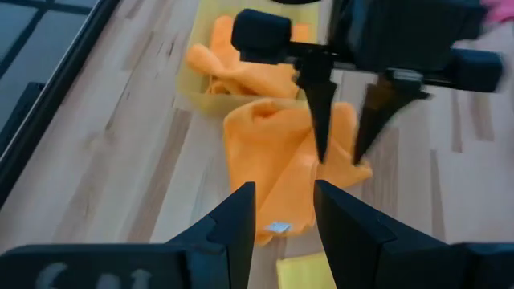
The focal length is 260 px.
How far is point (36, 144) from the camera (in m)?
0.40
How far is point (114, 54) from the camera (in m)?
0.46
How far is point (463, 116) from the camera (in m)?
0.38
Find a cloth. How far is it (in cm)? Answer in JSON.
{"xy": [242, 79], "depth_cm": 35.4}
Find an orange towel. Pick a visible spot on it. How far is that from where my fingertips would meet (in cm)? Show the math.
Where the fingertips would meet: pixel (283, 192), depth ~ 11.0 cm
Orange towel: pixel (270, 144), depth ~ 34.4 cm
Ahead = object depth - fingertip depth = 34.4 - 11.0 = 23.4 cm
Right of the fingertips ~ 0.4 cm
Down from the fingertips ~ -2.2 cm
Straight-line distance = sqrt(ahead**2 + right**2 + down**2) = sqrt(23.4**2 + 0.4**2 + (-2.2)**2) = 23.5 cm
